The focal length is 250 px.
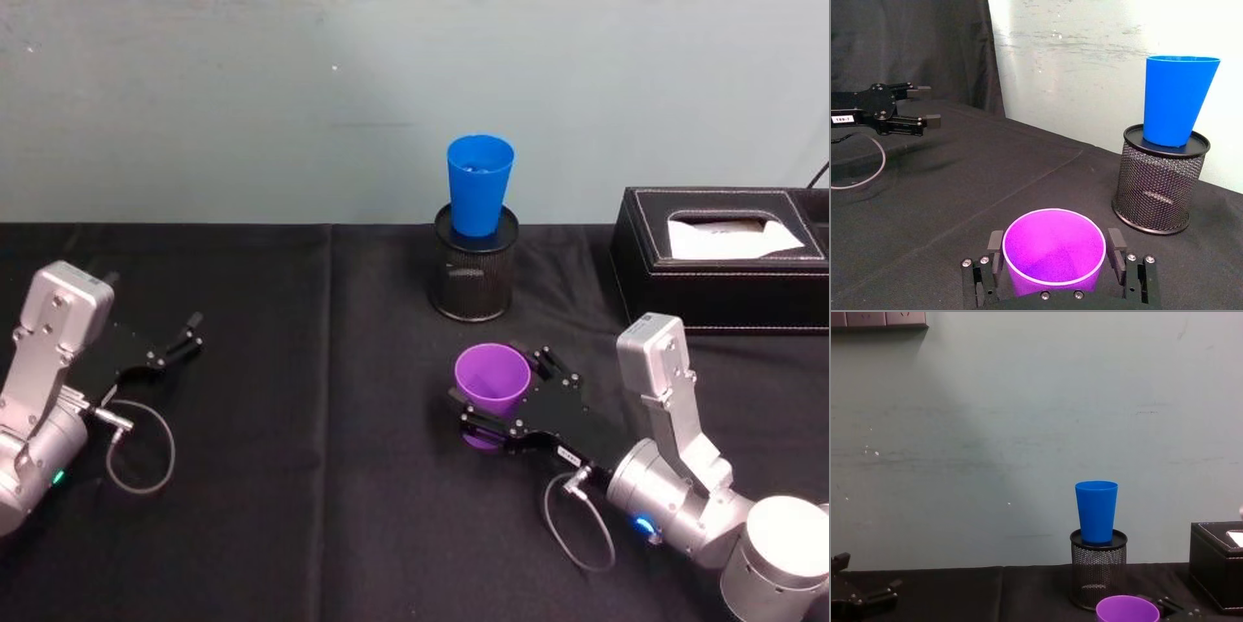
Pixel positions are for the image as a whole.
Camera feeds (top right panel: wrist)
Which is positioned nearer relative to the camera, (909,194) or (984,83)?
(909,194)

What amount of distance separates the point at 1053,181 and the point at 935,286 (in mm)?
207

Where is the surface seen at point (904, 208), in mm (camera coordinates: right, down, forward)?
(-167, 67, 318)

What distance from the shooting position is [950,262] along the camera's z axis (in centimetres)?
24.4

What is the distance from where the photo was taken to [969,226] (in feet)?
0.949

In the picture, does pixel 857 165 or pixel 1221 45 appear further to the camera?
pixel 1221 45

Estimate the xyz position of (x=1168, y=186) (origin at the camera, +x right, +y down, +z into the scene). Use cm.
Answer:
(13.0, 3.1, 24.9)

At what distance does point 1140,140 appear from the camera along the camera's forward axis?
268mm

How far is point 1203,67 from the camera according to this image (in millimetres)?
211

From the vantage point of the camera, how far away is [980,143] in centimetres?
50.4

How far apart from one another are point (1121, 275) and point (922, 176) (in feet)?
1.115

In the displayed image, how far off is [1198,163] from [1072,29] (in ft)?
2.138

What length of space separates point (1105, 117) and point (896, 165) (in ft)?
1.948

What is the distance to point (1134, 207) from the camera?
279 millimetres

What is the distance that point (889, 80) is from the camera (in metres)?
0.749

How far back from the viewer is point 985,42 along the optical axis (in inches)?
35.95

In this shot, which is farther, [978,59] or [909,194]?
[978,59]
